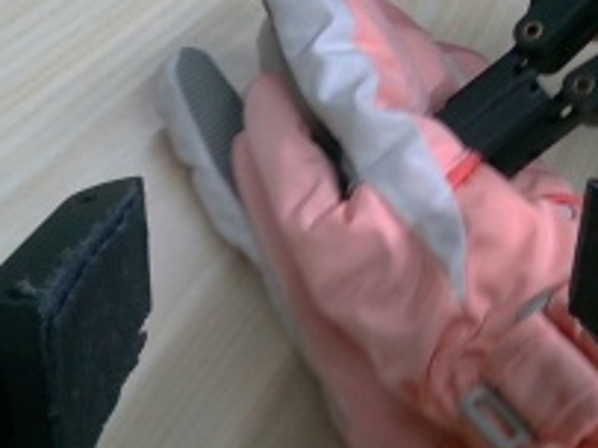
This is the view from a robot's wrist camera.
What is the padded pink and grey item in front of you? It looks like a padded winter glove, possibly one of a pair.
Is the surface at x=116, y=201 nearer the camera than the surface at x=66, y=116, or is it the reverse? surface at x=116, y=201
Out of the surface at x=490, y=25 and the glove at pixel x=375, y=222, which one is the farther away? surface at x=490, y=25
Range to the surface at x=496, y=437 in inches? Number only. 5.3
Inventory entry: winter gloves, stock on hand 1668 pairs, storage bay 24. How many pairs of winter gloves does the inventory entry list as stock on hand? The entry lists 1668 pairs of winter gloves on hand.
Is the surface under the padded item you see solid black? No, it's pale with a wood grain.
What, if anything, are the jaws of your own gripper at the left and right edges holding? Nothing that can be seen
